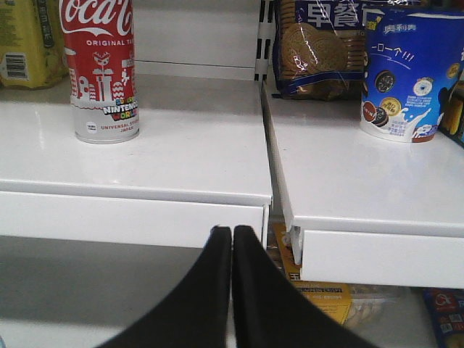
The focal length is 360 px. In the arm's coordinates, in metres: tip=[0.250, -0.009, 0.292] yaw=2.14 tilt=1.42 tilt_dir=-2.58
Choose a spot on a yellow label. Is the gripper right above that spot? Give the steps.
Yellow label: at (330, 297)
Going straight down, the gripper lands at: (224, 320)
Offset right in the picture ≈ 0.136 m
Offset up in the picture ≈ 0.193 m
Picture right, in the arm's axes = (cos(yaw), sin(yaw)) = (cos(2.14), sin(2.14)) = (-0.539, 0.842)
Picture up, in the arm's axes = (-sin(yaw), cos(yaw)) = (-0.842, -0.539)
Move = offset right × picture right + offset up × picture up = 0.136 × (-0.539, 0.842) + 0.193 × (-0.842, -0.539) = (-0.236, 0.010) m
Target = tip + move = (0.250, -0.009) + (-0.236, 0.010) = (0.014, 0.001) m
Length of the move = √((-0.236)² + 0.010²) = 0.236 m
Lined up (within 0.02 m)? 0.236 ≥ 0.02, so no
